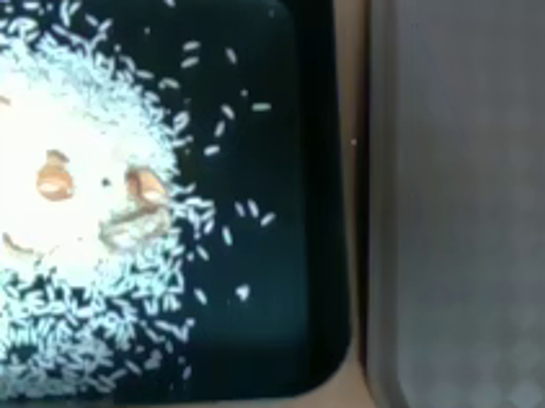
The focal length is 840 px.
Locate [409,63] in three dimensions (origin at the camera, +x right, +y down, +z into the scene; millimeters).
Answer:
(61, -62, 372)

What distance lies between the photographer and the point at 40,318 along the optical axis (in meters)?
0.326

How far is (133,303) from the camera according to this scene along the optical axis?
0.330 m

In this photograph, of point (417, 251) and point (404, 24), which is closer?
point (417, 251)

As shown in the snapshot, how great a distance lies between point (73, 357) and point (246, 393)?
64 mm

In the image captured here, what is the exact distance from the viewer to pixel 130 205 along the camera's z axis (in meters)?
0.337

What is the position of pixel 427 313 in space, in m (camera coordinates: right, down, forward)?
(0.064, 0.045, 0.339)

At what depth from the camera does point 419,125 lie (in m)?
0.364

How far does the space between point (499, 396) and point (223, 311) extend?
117 mm

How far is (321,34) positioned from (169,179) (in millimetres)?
83

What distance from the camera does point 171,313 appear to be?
1.084ft

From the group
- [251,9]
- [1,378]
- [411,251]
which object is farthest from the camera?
[251,9]

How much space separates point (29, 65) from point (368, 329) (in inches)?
6.55

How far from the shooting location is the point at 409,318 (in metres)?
0.338

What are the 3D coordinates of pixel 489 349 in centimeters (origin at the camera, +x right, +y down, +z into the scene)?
(9.0, 6.0, 33.7)

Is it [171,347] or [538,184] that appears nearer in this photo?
[171,347]

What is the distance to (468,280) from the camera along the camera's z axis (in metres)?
0.345

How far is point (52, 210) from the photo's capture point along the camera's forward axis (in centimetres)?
33.4

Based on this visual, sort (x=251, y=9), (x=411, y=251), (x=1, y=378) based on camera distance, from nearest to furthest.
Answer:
(x=1, y=378)
(x=411, y=251)
(x=251, y=9)

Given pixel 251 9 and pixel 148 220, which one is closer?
pixel 148 220

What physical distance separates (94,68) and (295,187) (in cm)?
9.1

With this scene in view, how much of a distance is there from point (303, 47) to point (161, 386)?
5.95 inches

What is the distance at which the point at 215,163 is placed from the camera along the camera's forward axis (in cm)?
35.0
